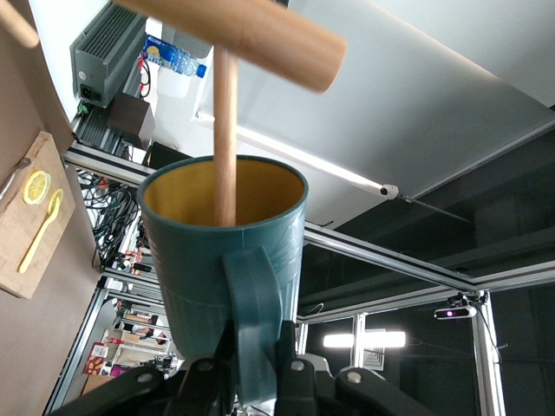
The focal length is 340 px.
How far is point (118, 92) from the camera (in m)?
0.737
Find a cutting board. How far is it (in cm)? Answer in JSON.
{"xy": [29, 216], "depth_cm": 58.7}
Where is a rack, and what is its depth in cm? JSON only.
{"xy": [227, 130], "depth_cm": 14.3}
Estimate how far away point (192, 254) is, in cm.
13.3
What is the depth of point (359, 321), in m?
1.647
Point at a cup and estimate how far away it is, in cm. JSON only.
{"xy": [223, 260], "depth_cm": 13.0}
